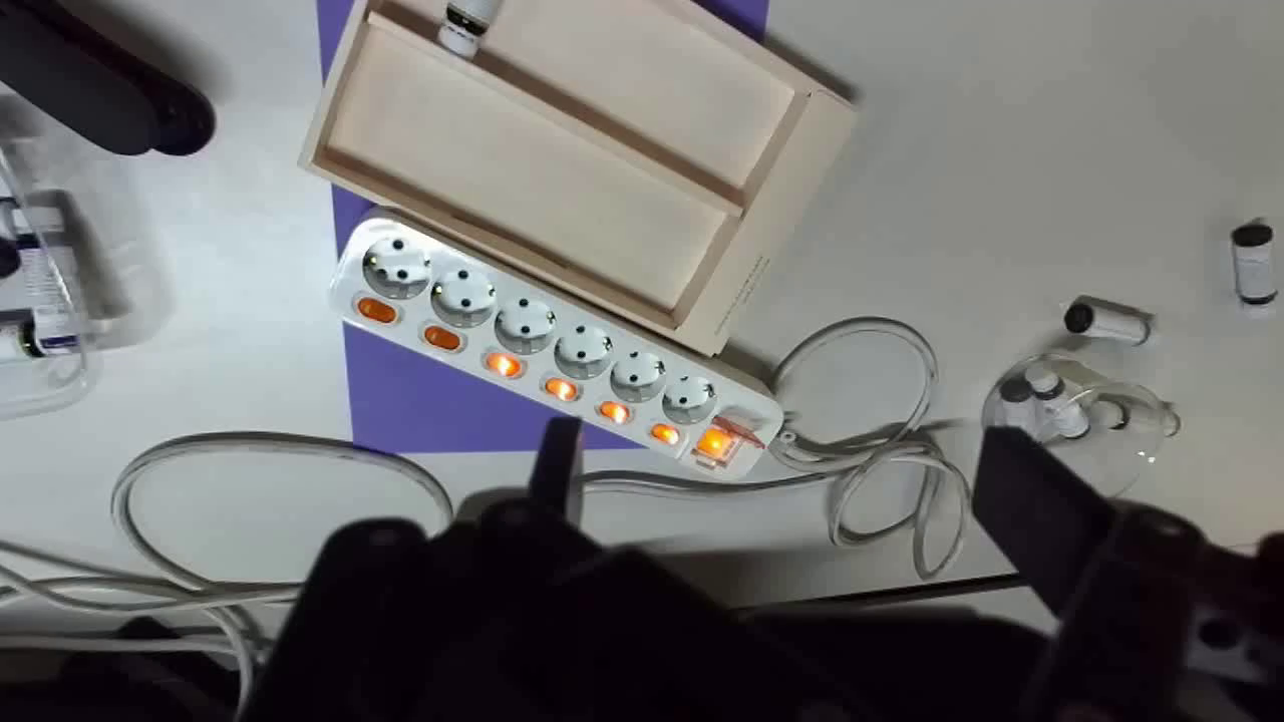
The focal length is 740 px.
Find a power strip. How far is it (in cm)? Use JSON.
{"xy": [438, 299], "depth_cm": 46.2}
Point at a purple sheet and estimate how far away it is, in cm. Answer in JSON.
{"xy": [429, 409], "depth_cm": 52.3}
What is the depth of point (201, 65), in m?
0.407
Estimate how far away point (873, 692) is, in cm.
8.1
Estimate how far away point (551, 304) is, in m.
0.463
